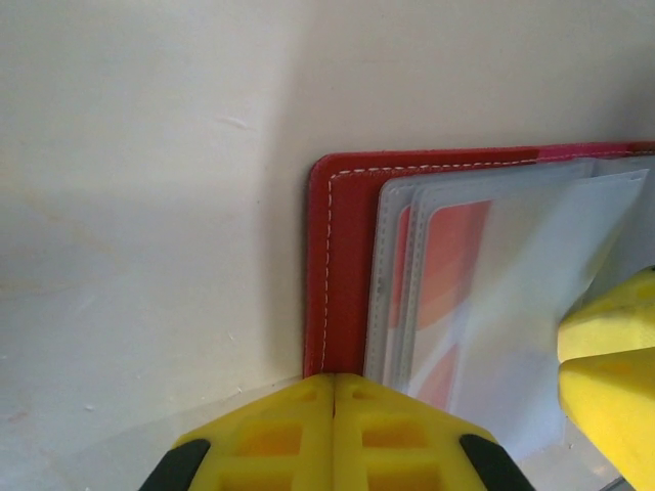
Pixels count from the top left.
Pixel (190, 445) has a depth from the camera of 6 centimeters.
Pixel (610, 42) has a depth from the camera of 10 centimeters.
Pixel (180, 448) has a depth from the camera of 6 centimeters.
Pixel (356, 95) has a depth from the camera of 7 centimeters.
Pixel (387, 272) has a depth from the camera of 9 centimeters.
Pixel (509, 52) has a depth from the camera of 9 centimeters.
